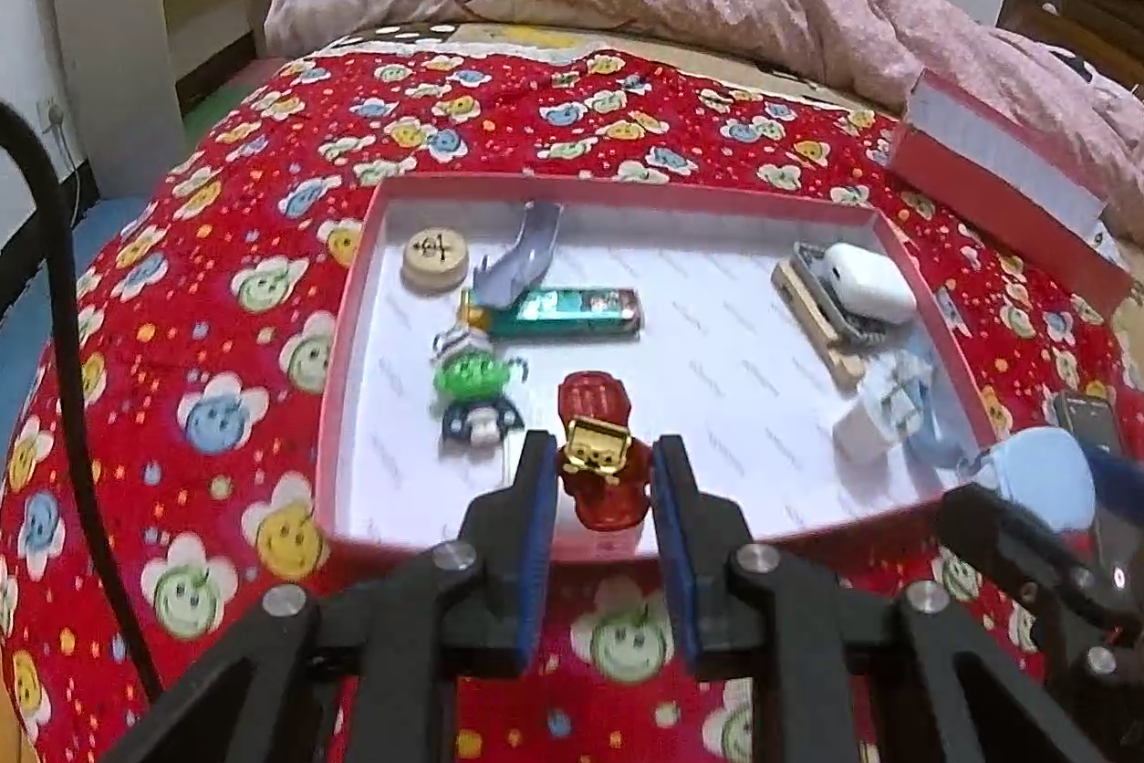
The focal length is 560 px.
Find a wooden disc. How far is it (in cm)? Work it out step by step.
Location: (435, 256)
Edges: (402, 259), (468, 259)
Size in the image = 468 - 402 = 66 px
True size ≈ 3.0 cm
Distance from the camera = focal length * true size / size in the image = 560 * 3.0 / 66 = 25.5 cm
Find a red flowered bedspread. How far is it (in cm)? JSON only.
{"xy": [207, 318], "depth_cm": 21.4}
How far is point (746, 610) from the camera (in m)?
0.068
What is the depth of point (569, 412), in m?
0.122
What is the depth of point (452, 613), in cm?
6.8
